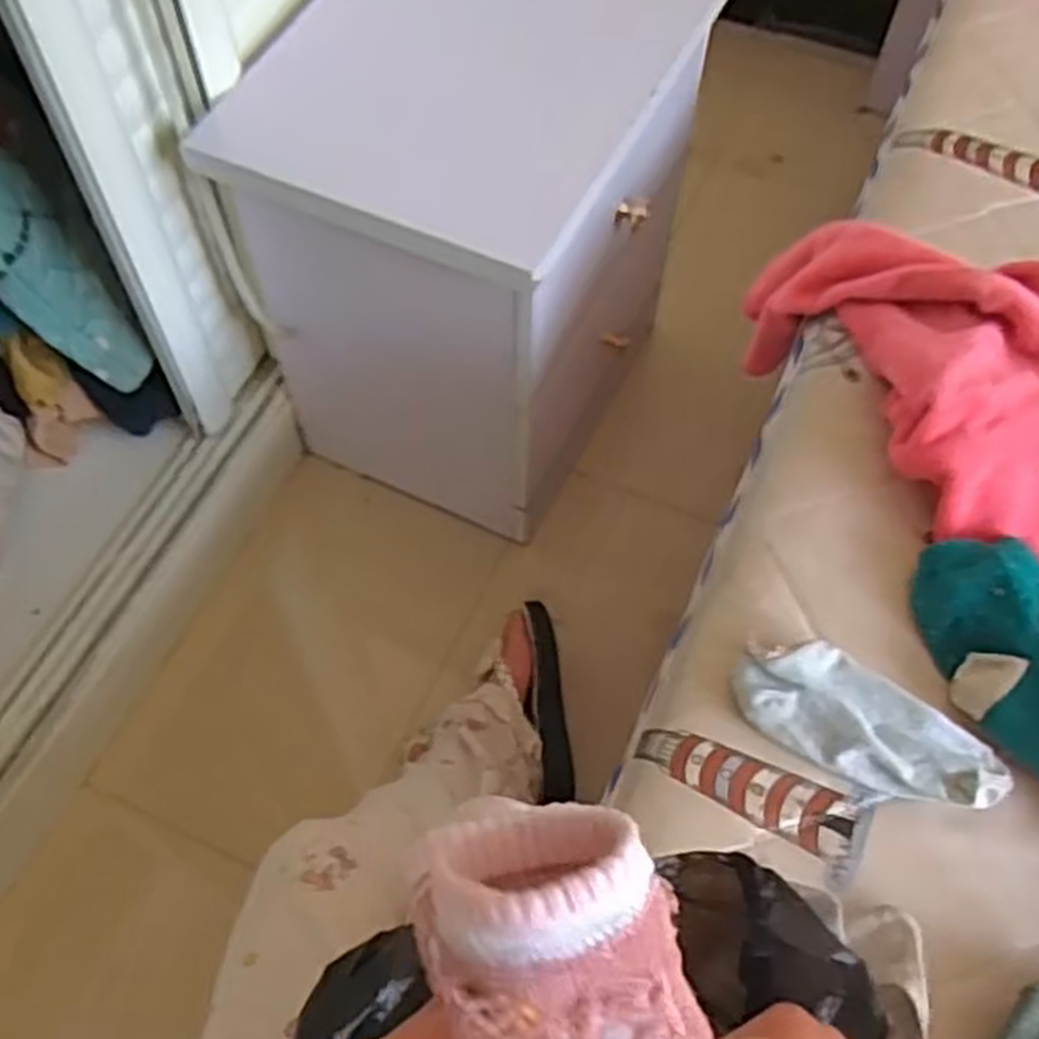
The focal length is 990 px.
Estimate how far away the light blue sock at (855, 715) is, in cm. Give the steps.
Edge pixels: (742, 656), (992, 807)
True size: about 17.9 cm
Size in the image = sqrt((992 - 742)^2 + (807 - 656)^2) = 292 px
Distance from the camera = focal length * true size / size in the image = 990 * 17.9 / 292 = 60.7 cm
